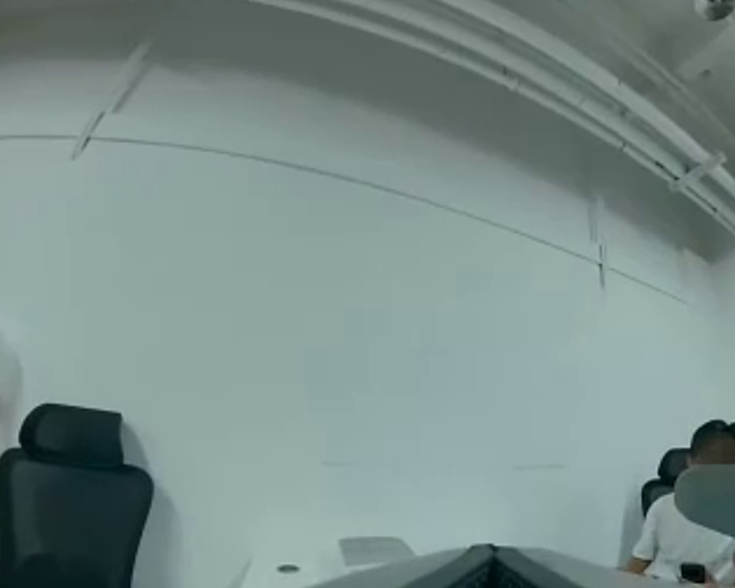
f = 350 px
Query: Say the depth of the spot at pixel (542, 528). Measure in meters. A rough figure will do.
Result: about 1.12 m
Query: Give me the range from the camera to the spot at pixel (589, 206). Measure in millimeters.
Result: about 1931 mm
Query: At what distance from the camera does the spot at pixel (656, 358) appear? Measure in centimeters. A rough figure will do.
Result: about 160 cm
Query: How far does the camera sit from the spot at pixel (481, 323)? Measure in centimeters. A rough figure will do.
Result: about 144 cm
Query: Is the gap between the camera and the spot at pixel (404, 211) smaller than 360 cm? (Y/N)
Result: Y
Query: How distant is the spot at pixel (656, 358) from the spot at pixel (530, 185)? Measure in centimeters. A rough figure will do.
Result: about 130 cm
